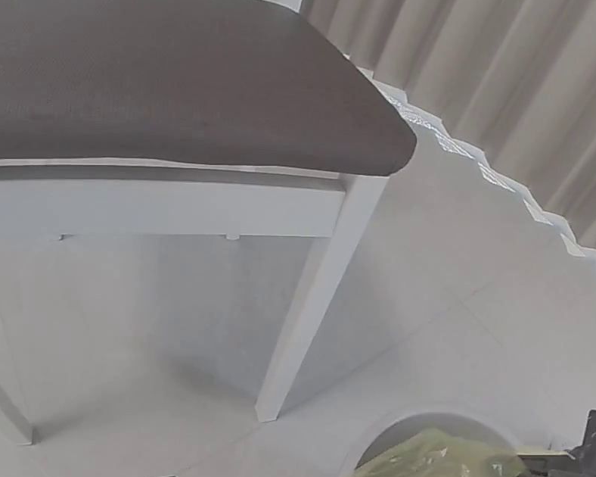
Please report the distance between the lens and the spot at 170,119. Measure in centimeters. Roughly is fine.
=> 20 centimeters
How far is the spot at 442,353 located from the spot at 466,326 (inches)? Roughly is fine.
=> 4 inches
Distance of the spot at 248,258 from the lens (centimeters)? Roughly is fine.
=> 76 centimeters
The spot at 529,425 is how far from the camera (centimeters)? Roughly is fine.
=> 60 centimeters
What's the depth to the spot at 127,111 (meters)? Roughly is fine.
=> 0.19 meters
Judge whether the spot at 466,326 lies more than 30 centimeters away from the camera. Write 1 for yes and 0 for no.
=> 1
